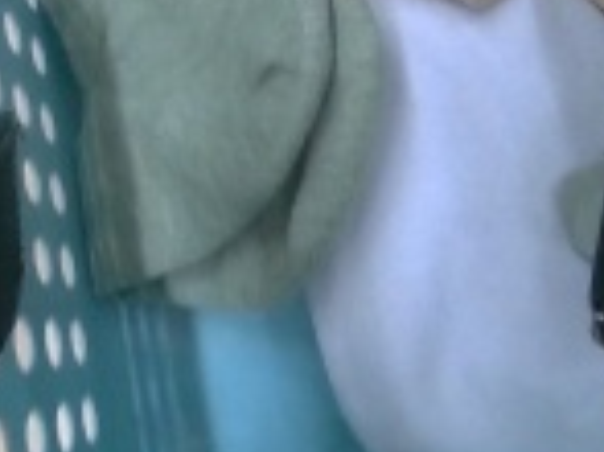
estimated depth of pixel (536, 26) (cm)	18.6
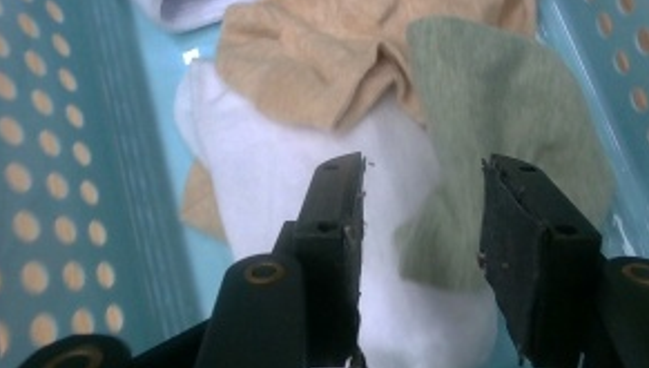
estimated depth of pixel (520, 56) (cm)	14.2
